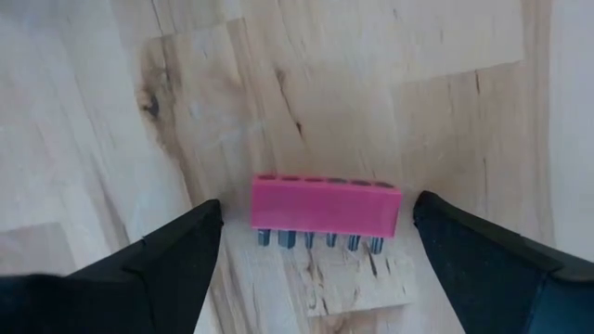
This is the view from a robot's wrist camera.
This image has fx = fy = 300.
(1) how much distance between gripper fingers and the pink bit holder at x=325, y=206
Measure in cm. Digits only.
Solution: 1.4
